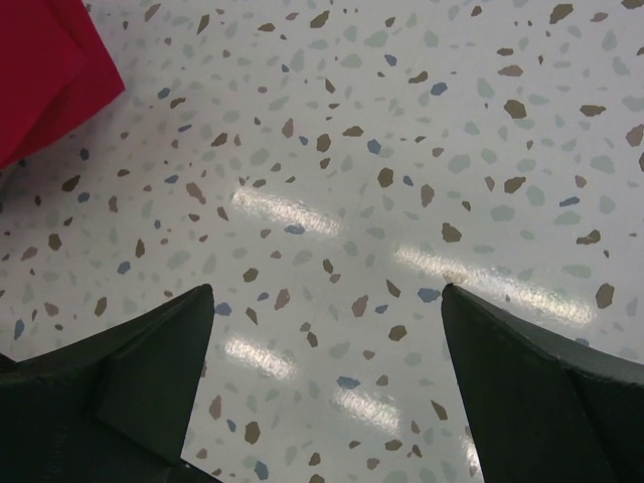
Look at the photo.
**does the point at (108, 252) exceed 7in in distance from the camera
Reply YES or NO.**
YES

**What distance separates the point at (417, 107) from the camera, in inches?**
about 14.6in

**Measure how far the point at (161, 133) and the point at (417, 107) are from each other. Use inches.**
about 10.6in

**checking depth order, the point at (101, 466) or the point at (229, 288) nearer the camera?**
the point at (101, 466)

